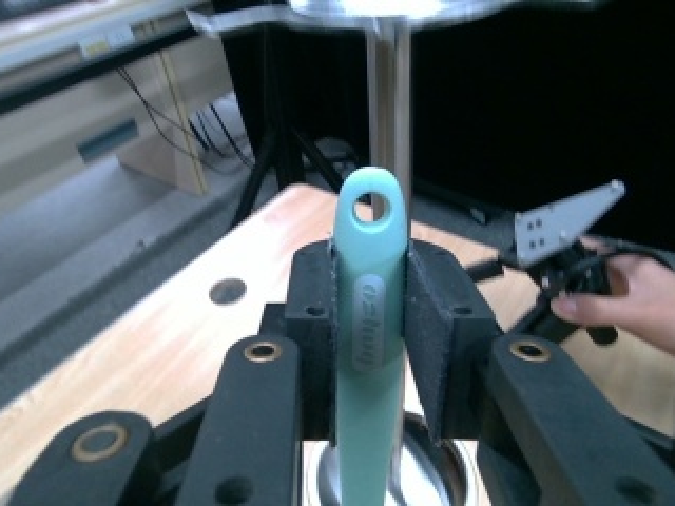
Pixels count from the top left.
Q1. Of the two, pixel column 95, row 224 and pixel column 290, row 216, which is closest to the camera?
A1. pixel column 290, row 216

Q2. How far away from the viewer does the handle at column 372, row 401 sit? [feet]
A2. 0.4 ft

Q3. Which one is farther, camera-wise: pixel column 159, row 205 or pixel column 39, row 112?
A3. pixel column 159, row 205

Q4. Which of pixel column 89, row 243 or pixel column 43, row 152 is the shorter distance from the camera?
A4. pixel column 43, row 152

